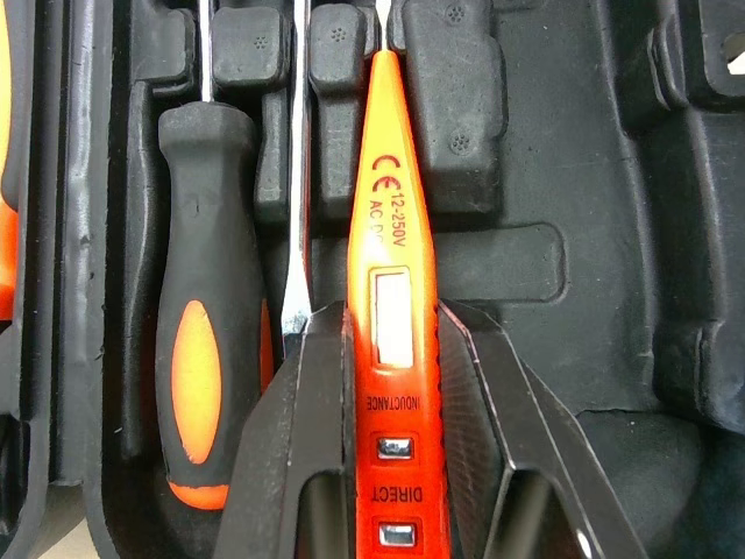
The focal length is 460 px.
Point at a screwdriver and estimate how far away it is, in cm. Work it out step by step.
Position in the image: (204, 384)
Edge pixels: (214, 101), (214, 509)
Size in the image = 509 - 101 = 408 px
Actual size ~ 8.5 cm
Distance from the camera = focal length * actual size / size in the image = 460 * 8.5 / 408 = 9.6 cm
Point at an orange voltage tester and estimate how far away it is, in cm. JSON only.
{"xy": [389, 223], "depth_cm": 9.4}
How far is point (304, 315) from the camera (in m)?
0.10
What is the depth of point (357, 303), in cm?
9.2
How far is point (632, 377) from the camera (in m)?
0.10
